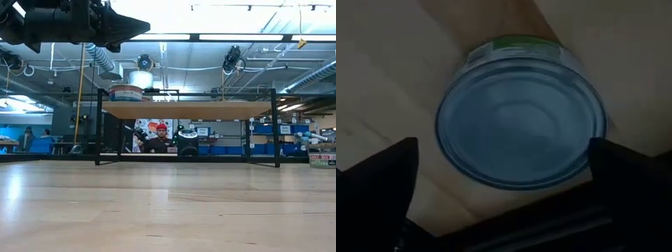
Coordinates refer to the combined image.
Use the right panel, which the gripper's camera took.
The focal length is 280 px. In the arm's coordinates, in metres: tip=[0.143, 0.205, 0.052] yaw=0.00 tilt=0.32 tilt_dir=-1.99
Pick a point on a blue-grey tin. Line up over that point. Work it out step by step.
Blue-grey tin: pixel (521, 123)
Where the gripper would land: (506, 113)
Offset right in the image ≈ 0.008 m
Offset up in the image ≈ -0.004 m
Image right, in the arm's axes = (cos(yaw), sin(yaw)) = (cos(0.00), sin(0.00)) = (1.000, 0.000)
Image up, in the arm's axes = (-sin(yaw), cos(yaw)) = (0.000, 1.000)
Move = offset right · image right + offset up · image up = 0.008 · (1.000, 0.000) + (-0.004) · (0.000, 1.000) = (0.008, -0.004) m
Goal = tip + move = (0.143, 0.205) + (0.008, -0.004) = (0.151, 0.201) m
Distance to move = √(0.008² + (-0.004)²) = 0.009 m
Already lined up (within 0.02 m)? 0.009 < 0.02, so yes
